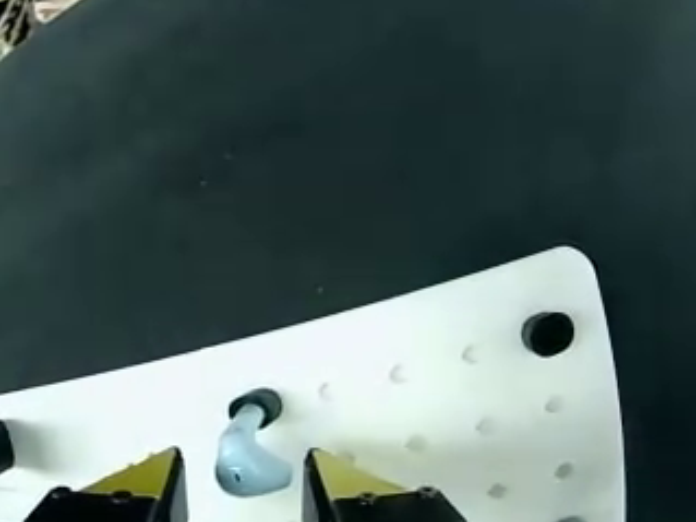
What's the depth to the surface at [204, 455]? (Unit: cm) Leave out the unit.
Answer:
12.7
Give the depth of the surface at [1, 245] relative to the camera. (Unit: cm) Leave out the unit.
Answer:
15.8
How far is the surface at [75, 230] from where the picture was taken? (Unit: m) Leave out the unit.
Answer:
0.150
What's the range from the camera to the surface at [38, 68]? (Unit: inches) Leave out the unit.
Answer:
6.5
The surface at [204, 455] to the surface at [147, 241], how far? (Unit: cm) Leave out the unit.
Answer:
7.4
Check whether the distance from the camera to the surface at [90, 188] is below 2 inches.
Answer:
no
